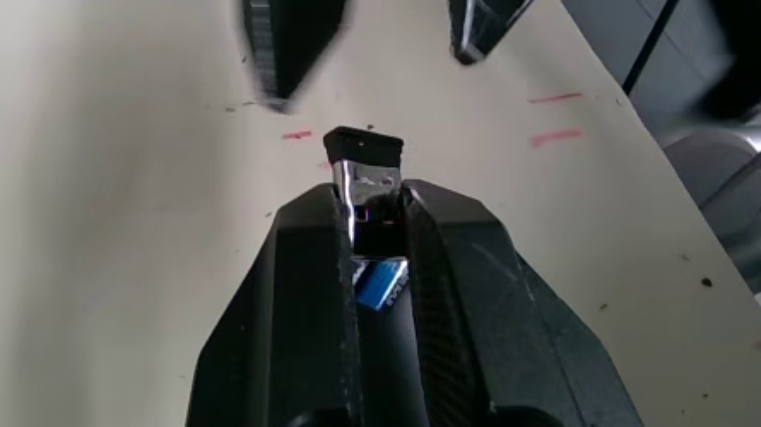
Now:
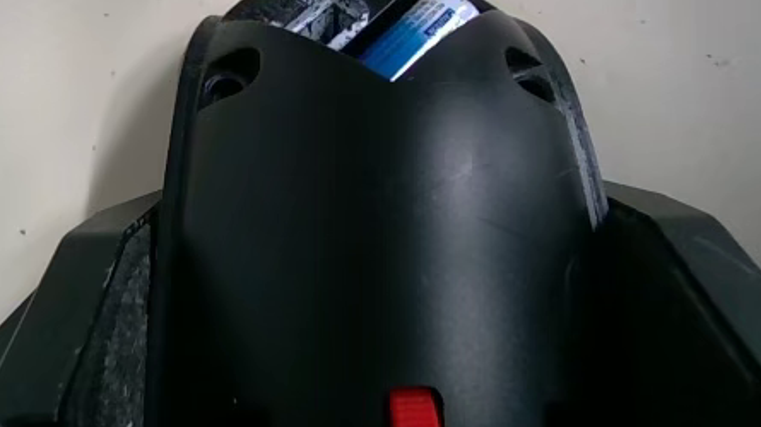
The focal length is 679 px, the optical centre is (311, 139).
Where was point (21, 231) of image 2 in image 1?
hidden
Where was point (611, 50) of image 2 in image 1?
hidden
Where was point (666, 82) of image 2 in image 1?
[520, 239]
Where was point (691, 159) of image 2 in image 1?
hidden
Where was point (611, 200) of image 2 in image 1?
on the gripper
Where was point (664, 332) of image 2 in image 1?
on the gripper
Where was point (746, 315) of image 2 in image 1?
on the gripper
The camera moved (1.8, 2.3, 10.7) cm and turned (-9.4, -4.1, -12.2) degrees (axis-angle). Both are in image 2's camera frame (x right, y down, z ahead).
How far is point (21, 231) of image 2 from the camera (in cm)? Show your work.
In image 1: hidden, so can't triangulate
Depth by eye ≈ 10.7 cm
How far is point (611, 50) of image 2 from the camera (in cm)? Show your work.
In image 1: hidden, so can't triangulate
Depth by eye ≈ 12.8 cm
